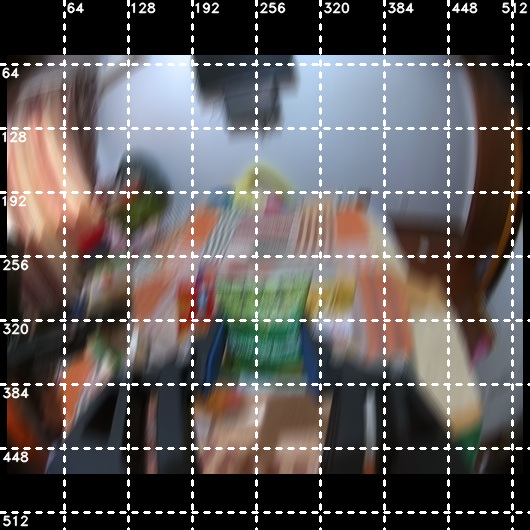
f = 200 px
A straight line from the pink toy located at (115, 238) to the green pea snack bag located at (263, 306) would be 1203mm long.
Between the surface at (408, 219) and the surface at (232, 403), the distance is 1967mm.
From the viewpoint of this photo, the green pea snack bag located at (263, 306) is 103mm away.
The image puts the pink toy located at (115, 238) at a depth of 935mm.
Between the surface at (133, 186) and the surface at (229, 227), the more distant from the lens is the surface at (133, 186).
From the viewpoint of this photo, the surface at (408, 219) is 1418mm away.
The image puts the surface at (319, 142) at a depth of 1220mm.
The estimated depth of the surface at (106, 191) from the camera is 1341mm.
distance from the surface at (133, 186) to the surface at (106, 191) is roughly 306mm
